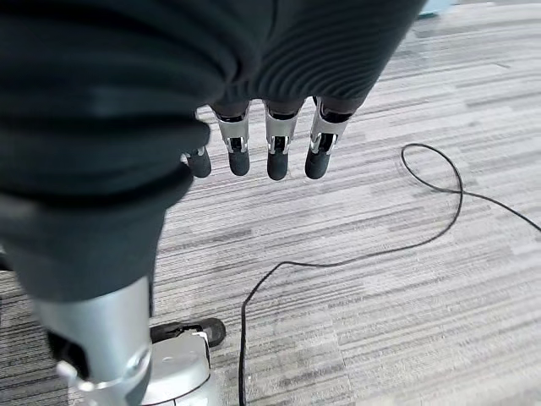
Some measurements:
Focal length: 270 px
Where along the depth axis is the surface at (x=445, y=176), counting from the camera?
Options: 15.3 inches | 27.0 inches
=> 27.0 inches
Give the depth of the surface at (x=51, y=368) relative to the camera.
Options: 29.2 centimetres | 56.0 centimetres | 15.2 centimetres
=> 56.0 centimetres
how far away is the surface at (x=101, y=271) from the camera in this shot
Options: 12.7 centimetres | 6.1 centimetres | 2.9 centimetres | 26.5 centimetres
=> 6.1 centimetres
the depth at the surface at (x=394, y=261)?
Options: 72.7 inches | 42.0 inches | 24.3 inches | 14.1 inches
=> 24.3 inches
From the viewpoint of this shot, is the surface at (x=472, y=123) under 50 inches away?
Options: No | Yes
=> Yes
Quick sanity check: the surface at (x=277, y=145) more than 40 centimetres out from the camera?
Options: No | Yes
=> No
